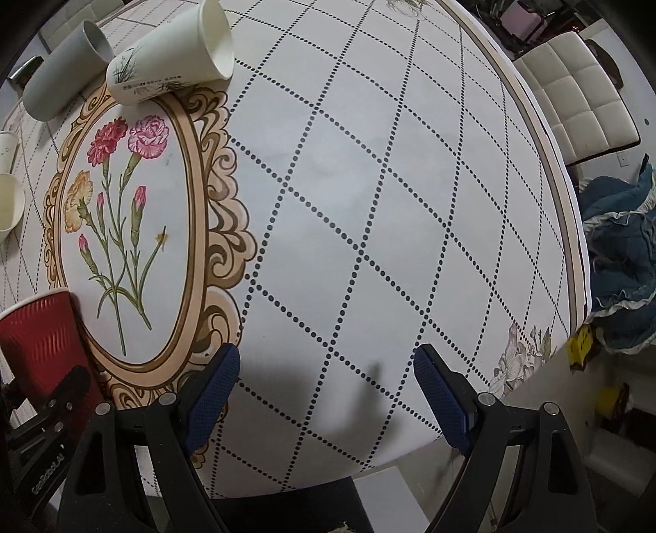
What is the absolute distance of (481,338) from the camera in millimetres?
164

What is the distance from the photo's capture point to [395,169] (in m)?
0.15

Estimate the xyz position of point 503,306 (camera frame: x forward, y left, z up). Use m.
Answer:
(0.166, -0.142, -0.022)

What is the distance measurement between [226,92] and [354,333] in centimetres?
19.3

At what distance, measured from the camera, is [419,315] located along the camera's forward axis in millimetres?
157

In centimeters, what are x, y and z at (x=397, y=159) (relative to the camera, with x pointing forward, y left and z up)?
(15.3, -4.8, 8.0)

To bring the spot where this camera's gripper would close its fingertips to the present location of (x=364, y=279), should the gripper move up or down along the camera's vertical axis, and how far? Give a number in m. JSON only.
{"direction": "up", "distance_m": 0.035}

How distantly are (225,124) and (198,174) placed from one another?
0.04 m

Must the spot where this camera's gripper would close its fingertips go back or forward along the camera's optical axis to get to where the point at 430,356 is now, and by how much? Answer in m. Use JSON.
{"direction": "back", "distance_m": 0.032}

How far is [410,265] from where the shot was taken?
0.510 ft

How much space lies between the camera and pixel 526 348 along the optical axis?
6.74 inches

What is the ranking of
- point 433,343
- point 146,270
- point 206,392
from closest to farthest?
point 206,392, point 146,270, point 433,343

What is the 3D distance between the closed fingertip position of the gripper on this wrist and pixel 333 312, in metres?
0.03

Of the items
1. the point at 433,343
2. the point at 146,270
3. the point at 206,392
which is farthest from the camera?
the point at 433,343

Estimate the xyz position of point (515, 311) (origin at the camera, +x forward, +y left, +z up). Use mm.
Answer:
(168, -160, -28)

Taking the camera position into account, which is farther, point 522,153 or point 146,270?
point 522,153

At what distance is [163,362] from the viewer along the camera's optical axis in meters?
0.14

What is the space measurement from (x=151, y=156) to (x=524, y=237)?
0.30m

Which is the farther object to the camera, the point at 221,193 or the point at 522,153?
the point at 522,153

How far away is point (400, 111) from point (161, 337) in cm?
23.1

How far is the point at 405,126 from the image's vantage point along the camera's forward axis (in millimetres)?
154

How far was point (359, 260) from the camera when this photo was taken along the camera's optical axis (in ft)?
0.50

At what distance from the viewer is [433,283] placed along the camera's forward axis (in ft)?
0.52

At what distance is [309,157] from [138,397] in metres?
0.21

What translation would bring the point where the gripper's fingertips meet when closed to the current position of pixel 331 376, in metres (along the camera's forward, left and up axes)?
(0.021, -0.002, -0.026)

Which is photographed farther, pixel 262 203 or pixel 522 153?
pixel 522 153

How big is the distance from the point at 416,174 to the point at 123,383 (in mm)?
264
